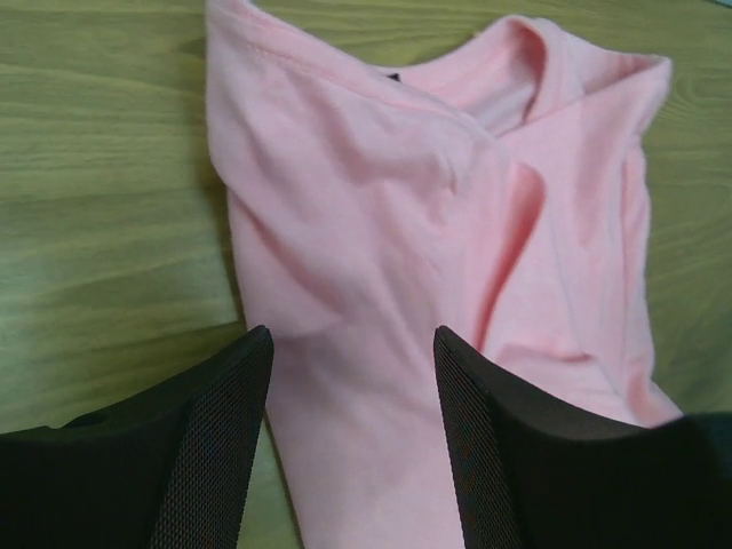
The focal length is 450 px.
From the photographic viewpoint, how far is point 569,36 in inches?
8.78

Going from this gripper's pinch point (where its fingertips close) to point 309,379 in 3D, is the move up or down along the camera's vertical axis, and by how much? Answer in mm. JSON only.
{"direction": "down", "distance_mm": 21}

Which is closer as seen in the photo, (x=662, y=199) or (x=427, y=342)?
(x=427, y=342)

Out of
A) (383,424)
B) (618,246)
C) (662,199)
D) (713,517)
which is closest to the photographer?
(713,517)

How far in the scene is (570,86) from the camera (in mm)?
225

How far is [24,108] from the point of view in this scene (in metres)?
0.125

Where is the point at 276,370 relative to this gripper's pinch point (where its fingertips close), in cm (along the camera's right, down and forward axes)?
(-2.8, 1.6, 1.2)

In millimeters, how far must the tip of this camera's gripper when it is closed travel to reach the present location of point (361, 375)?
37

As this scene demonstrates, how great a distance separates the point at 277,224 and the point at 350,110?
0.152ft

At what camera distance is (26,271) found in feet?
0.412

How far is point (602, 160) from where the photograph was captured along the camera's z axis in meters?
0.238

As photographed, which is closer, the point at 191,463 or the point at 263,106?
the point at 191,463

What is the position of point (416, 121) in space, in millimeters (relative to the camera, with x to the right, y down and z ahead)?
(18, -59, 166)

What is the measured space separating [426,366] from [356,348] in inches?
1.37

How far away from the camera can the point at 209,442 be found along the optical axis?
0.299 ft

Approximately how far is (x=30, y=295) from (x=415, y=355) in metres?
0.133

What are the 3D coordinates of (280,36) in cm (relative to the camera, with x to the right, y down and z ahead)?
(-2.8, -7.7, 13.9)

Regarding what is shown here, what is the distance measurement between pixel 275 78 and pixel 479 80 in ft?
0.338

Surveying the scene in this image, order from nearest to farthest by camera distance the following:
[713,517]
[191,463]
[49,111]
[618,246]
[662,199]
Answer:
[713,517] → [191,463] → [49,111] → [618,246] → [662,199]

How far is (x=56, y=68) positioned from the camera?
12.8cm

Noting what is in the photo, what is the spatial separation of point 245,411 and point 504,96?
180 mm

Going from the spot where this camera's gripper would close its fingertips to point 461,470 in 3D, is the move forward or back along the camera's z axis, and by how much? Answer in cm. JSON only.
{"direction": "back", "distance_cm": 4.6}

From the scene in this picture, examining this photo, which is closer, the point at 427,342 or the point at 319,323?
the point at 319,323

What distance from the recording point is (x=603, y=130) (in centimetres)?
23.3

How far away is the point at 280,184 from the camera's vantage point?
0.150 m

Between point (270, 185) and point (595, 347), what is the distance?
0.673 ft

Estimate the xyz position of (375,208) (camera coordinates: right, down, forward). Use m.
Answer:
(0.002, -0.027, 0.169)
